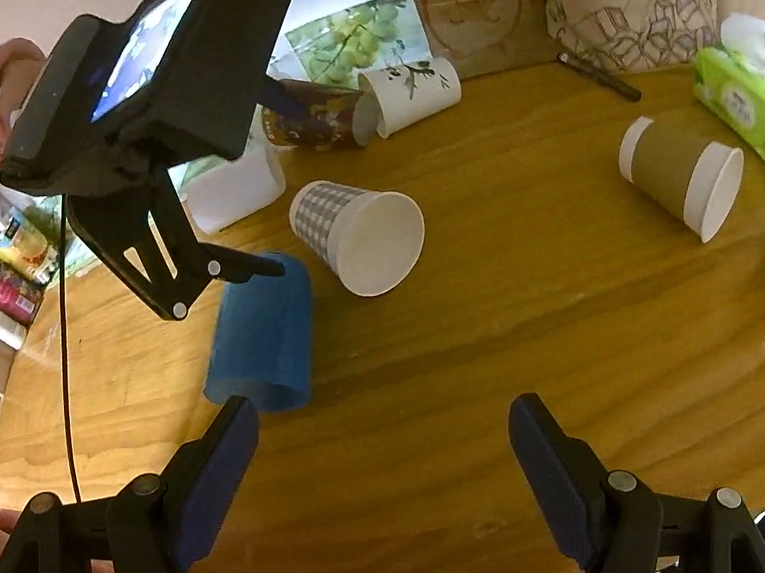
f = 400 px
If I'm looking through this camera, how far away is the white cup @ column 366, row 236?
I'd estimate 25.6 centimeters.

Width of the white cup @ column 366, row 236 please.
6.4 centimeters

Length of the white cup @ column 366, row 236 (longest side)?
9.4 centimeters, roughly.

